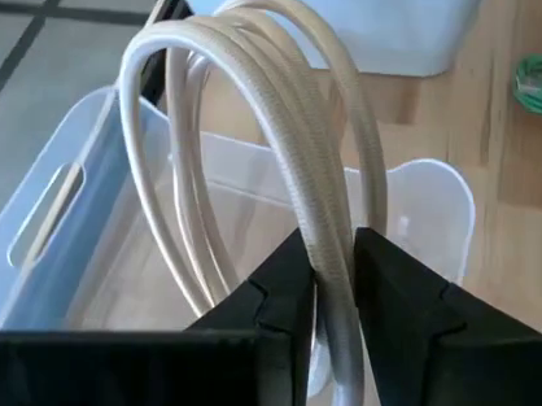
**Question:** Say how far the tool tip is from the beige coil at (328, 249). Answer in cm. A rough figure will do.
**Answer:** 3

